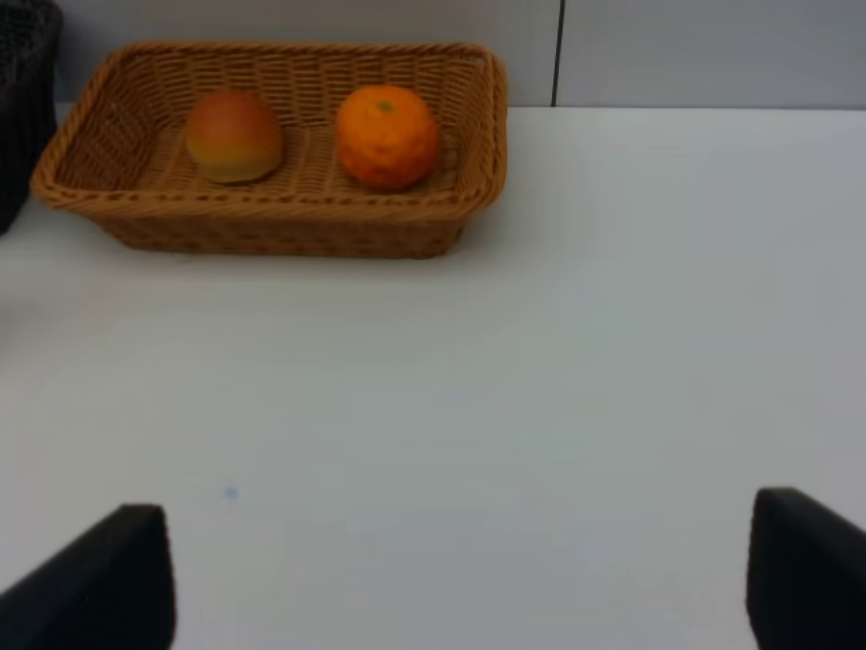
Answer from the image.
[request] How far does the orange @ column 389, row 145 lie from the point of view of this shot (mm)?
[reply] 538 mm
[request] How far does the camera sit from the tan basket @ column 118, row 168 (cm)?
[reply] 58.0 cm
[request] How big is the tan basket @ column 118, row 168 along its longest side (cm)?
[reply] 29.5 cm
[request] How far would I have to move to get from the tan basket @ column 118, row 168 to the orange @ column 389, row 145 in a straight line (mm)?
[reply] 197 mm
